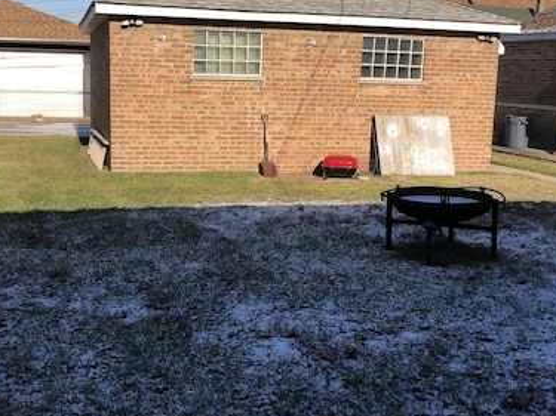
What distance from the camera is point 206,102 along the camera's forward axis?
14.6 m

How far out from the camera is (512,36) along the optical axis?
875 inches

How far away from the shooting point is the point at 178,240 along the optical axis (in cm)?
880

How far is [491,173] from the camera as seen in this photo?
16.0 metres

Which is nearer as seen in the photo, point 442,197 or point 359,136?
point 442,197

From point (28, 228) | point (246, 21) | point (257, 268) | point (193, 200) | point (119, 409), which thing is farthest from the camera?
point (246, 21)

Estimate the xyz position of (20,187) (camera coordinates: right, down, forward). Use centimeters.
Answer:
(-445, -36, 1229)

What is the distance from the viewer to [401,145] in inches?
611

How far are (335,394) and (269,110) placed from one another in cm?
1070

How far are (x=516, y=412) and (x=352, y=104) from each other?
37.2ft

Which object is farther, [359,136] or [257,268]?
[359,136]

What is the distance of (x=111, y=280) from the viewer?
23.4 ft

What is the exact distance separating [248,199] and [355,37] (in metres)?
5.25

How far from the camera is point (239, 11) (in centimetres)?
1420

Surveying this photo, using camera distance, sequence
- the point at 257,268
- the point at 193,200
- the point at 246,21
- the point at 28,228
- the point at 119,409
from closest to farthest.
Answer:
the point at 119,409
the point at 257,268
the point at 28,228
the point at 193,200
the point at 246,21

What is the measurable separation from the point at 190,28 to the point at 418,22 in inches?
190

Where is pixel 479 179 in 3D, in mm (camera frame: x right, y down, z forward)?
(4119, -582, 15017)

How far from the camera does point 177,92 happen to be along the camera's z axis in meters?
14.4

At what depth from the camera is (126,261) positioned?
25.6 ft

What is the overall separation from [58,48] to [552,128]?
848 inches

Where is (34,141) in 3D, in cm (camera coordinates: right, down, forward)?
(-718, -197, 2104)

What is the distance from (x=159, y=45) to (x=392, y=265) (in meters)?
8.02

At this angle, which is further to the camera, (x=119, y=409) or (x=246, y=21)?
(x=246, y=21)
